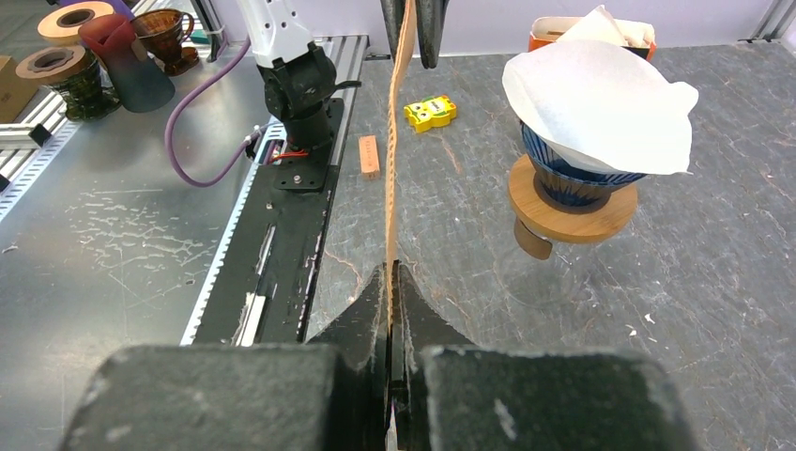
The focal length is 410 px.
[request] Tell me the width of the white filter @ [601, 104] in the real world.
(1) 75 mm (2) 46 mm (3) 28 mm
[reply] 1
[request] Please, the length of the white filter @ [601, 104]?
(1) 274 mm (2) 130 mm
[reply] 2
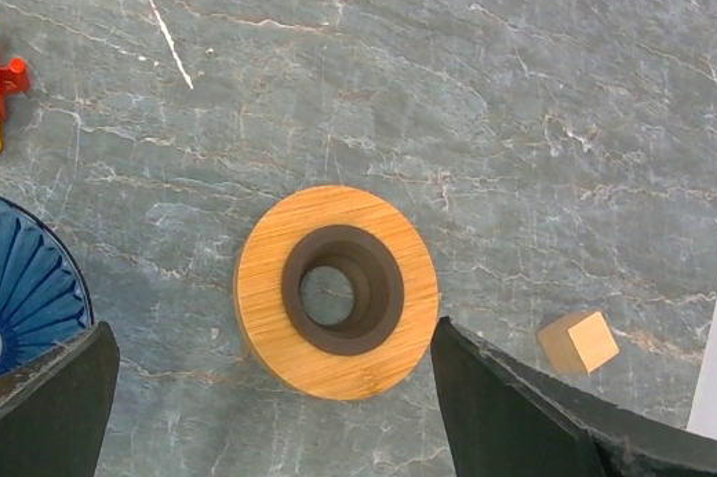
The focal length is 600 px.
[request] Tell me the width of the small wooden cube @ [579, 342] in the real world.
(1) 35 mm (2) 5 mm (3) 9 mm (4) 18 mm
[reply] 1
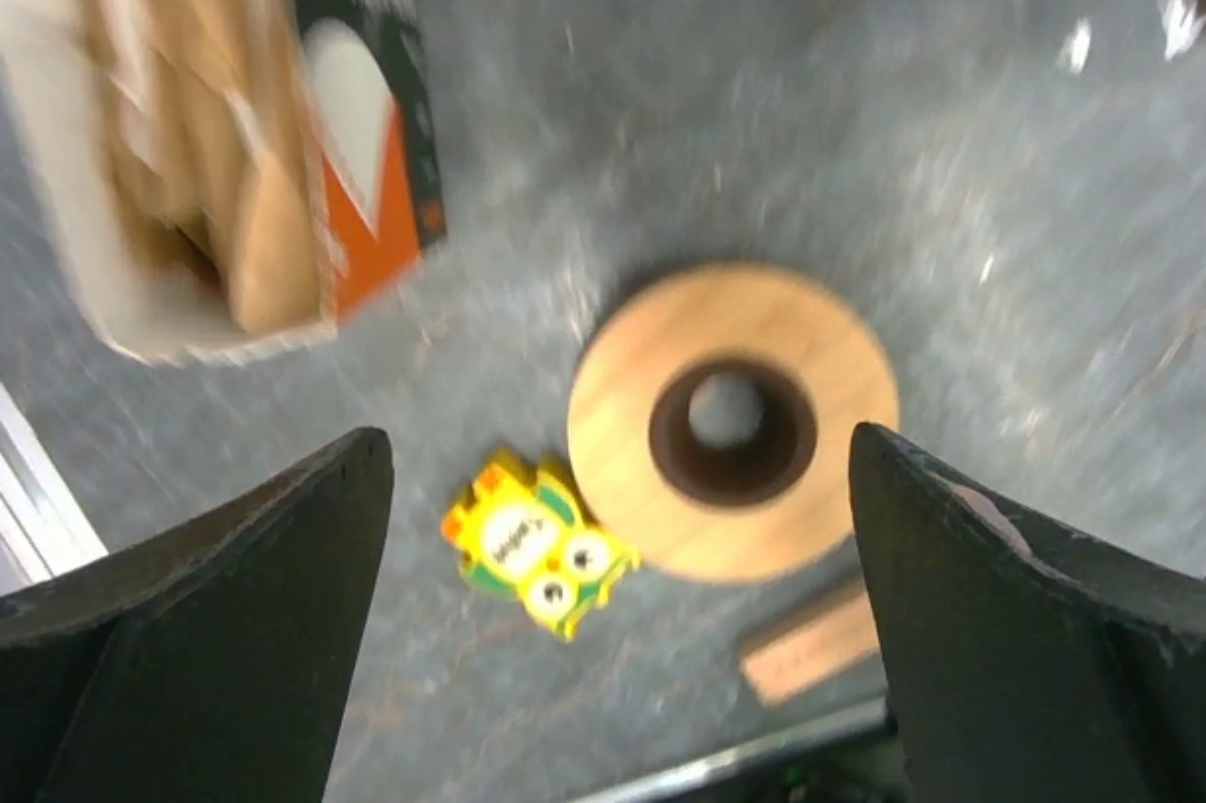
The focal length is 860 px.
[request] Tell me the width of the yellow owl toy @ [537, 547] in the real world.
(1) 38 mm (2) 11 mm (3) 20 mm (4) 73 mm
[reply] 4
